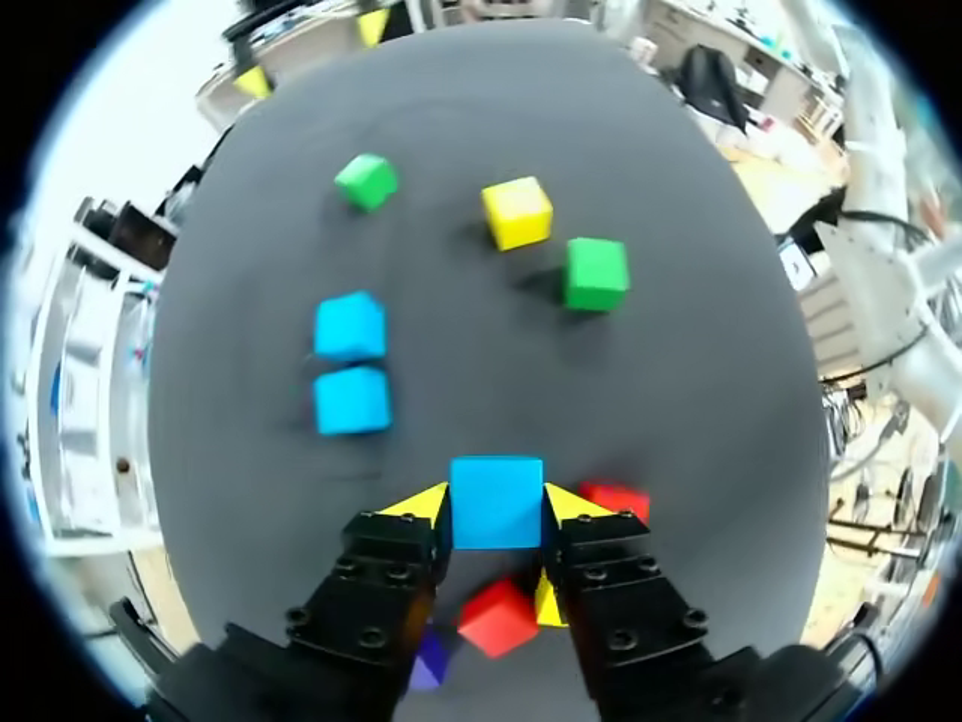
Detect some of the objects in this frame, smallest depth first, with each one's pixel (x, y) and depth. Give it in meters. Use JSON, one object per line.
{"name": "red cube", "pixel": [501, 618], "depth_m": 0.122}
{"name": "red cube", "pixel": [605, 494], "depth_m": 0.134}
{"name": "green cube", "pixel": [597, 279], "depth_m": 0.153}
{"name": "yellow cube", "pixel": [519, 212], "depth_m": 0.163}
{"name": "green cube", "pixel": [367, 181], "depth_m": 0.183}

